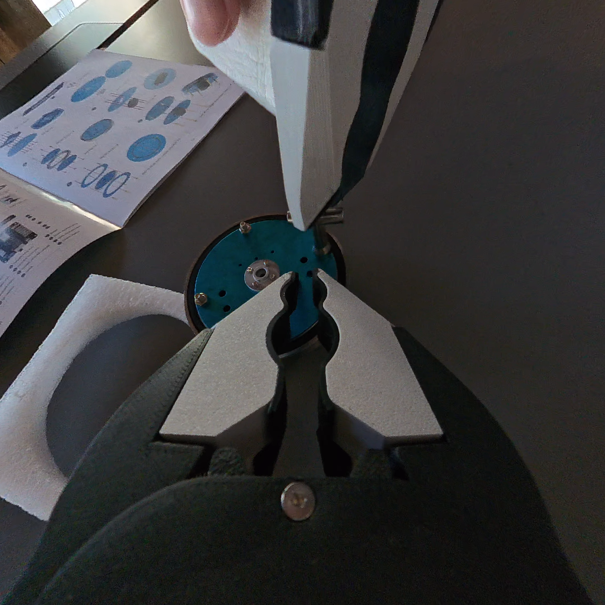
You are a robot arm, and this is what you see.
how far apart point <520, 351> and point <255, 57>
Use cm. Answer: around 16.8 cm
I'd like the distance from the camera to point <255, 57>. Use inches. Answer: around 3.4 in
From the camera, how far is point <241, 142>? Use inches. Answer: around 10.1 in
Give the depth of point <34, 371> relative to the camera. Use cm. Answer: around 16.2 cm
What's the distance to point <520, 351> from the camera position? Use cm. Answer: around 14.4 cm
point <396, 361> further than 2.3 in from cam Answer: yes
